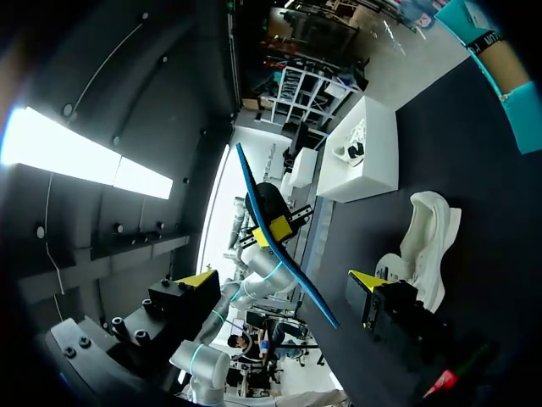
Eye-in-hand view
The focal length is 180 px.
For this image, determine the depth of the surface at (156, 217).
318 cm from the camera.
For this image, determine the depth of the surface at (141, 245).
230 cm from the camera.
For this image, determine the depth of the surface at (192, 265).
441 cm from the camera.
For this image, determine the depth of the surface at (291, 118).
456 cm from the camera.
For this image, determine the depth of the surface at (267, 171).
409 cm from the camera.
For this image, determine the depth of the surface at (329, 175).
81 cm from the camera.
